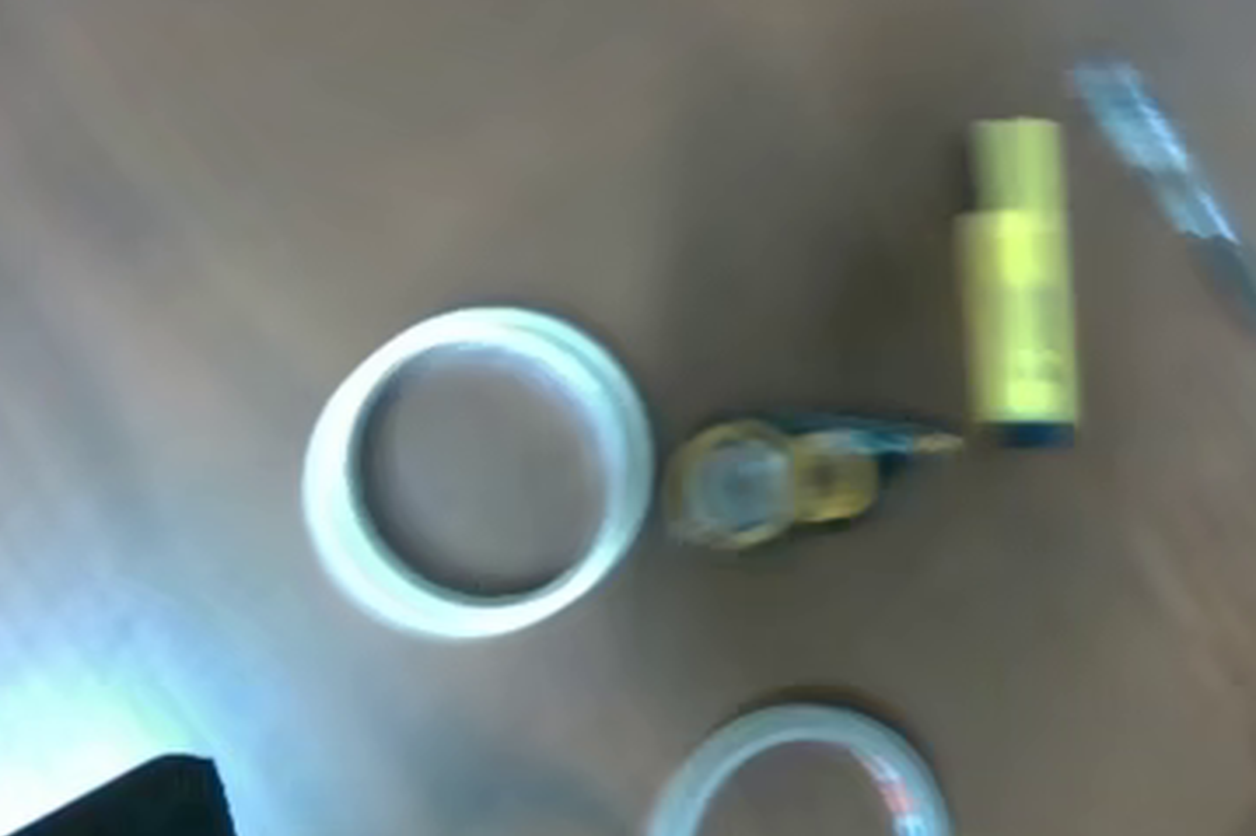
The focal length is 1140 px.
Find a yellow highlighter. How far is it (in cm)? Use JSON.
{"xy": [1012, 260], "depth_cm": 39.6}
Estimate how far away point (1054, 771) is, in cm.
38.8
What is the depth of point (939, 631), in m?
0.383
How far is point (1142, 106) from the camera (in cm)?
43.5
